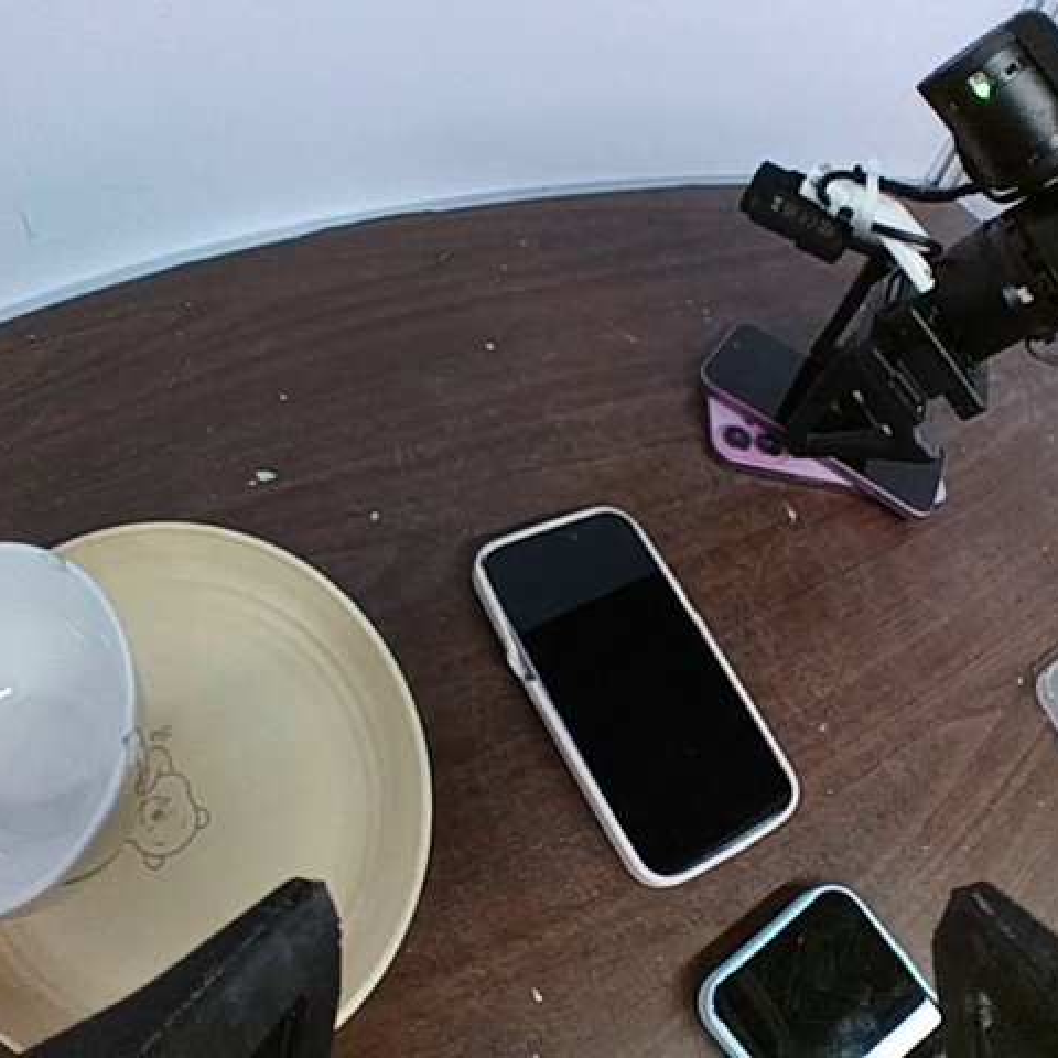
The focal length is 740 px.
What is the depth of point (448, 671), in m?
0.28
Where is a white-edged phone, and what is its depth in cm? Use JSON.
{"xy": [679, 765], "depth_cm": 26.8}
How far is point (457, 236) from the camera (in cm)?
42.4
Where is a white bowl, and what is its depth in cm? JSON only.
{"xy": [23, 682], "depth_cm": 19.0}
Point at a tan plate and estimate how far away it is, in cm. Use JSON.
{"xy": [287, 750], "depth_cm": 23.6}
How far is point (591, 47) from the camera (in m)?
0.42
